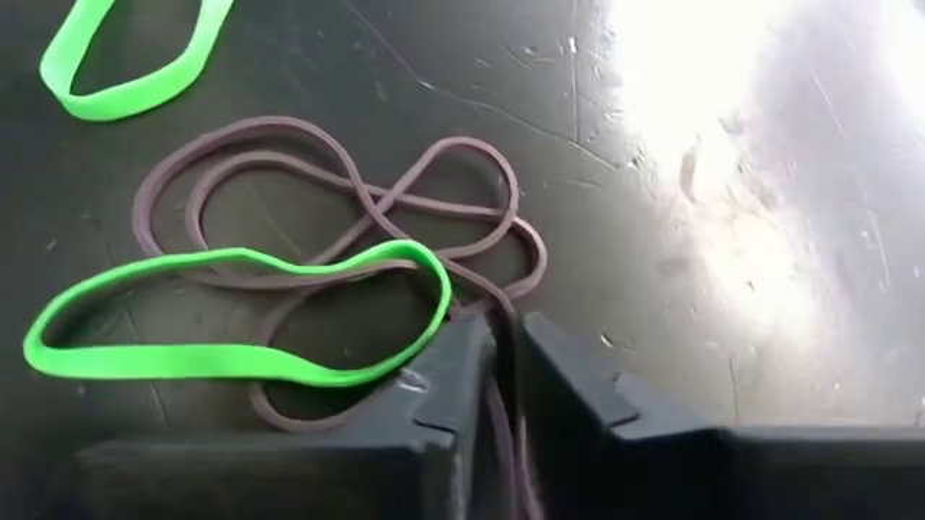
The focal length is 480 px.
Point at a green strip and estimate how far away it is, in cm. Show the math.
Pixel: (181, 363)
Edges: (234, 248), (240, 378)
Apparent size = sqrt((240 - 234)^2 + (378 - 248)^2) = 130 px
Actual size: about 2.4 cm
Distance = focal length * actual size / apparent size = 480 * 2.4 / 130 = 8.9 cm
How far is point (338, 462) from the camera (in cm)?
3.5
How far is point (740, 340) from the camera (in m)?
0.10
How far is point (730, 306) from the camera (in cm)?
10.4
